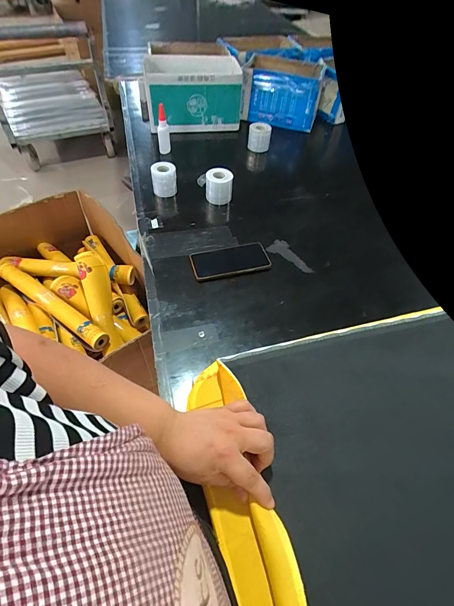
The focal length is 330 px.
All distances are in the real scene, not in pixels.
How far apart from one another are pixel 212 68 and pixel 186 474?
43.70 inches

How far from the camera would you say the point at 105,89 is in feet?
6.235

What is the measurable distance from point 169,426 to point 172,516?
6.24 inches

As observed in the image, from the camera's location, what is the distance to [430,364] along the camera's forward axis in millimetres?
498

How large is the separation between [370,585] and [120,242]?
1350mm

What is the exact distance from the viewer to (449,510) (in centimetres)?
39.4

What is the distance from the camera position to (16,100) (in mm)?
2217

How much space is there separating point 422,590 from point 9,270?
129.8cm

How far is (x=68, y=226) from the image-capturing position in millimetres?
1285

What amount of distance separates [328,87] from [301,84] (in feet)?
0.506

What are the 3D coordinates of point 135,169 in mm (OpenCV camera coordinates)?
(-255, -370, 911)

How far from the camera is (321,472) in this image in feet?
1.320

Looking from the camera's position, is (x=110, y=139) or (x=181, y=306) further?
(x=110, y=139)

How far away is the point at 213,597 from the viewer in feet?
0.717

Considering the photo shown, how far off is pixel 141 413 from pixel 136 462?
0.155m

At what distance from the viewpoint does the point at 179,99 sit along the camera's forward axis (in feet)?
3.138

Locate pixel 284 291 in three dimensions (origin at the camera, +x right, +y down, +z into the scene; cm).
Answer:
(11.8, -2.4, 66.9)

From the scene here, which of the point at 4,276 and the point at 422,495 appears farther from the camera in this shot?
the point at 4,276

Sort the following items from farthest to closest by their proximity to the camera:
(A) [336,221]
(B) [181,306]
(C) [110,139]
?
1. (C) [110,139]
2. (A) [336,221]
3. (B) [181,306]

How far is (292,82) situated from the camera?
1.008 metres

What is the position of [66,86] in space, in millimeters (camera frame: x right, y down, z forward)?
(-1084, -1465, 2217)

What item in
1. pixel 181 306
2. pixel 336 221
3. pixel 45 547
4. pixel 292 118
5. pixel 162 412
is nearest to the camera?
pixel 45 547

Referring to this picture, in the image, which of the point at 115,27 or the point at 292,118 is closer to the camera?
the point at 292,118
